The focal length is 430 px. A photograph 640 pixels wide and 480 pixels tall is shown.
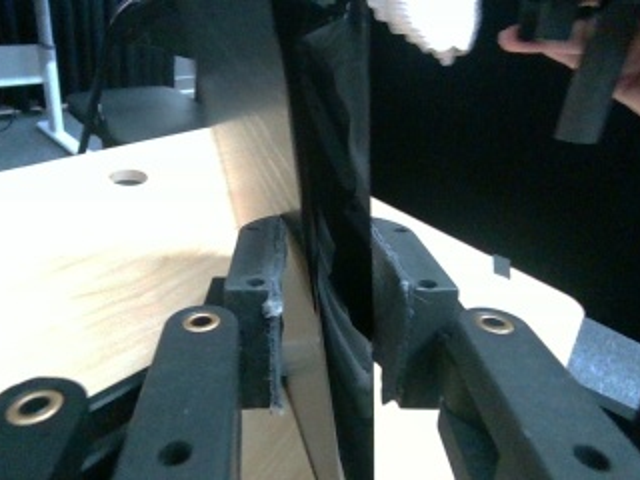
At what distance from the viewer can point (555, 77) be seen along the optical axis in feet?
3.02

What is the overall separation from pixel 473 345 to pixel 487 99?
3.349 feet

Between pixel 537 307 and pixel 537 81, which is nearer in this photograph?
pixel 537 307

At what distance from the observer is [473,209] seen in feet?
3.63

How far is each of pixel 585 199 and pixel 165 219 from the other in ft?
3.11

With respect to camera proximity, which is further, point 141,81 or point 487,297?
point 141,81

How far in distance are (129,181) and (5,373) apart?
11.76 inches

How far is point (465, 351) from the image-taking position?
0.229 ft

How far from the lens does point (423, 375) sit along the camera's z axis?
3.19 inches

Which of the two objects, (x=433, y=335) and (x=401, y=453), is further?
(x=401, y=453)

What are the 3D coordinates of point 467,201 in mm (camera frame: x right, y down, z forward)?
(358, -96, 1102)

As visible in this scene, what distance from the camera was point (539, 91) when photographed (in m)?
0.94

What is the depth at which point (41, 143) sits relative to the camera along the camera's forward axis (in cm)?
173.1

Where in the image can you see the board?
[329,191]

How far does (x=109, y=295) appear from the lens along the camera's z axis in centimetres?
36.2

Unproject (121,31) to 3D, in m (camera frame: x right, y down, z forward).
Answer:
(-0.430, -0.452, 0.894)

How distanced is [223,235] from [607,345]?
4.130ft

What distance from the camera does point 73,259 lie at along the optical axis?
0.39 metres
